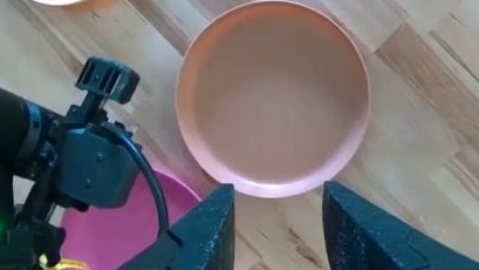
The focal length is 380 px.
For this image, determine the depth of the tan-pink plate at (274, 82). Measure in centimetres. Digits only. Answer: 37
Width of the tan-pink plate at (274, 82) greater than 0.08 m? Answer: Yep.
